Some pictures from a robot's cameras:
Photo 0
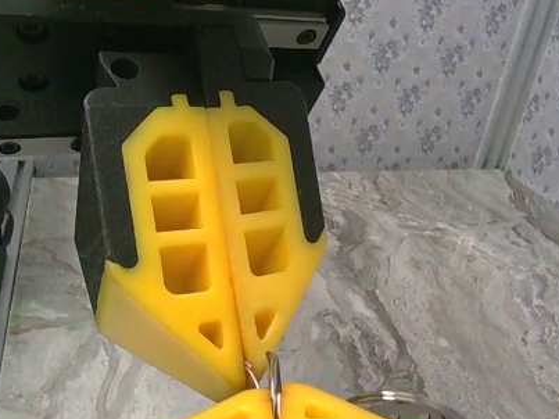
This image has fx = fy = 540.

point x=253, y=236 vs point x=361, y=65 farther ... Point x=361, y=65
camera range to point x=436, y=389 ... 43.4 centimetres
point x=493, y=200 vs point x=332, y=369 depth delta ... 33.5 centimetres
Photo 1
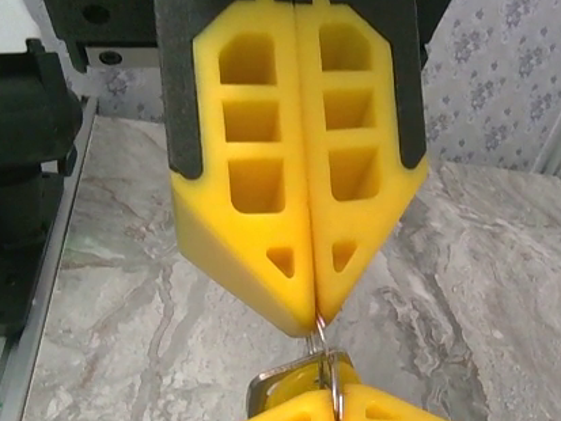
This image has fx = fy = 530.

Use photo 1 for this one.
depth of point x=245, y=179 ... 10.3 centimetres
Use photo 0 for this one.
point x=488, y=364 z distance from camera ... 46.9 centimetres
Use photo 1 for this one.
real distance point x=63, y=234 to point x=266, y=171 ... 39.3 centimetres
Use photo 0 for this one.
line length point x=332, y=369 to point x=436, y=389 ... 8.4 centimetres
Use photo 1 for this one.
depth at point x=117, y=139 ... 61.7 centimetres
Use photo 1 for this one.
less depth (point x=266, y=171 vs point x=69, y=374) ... Point x=266, y=171
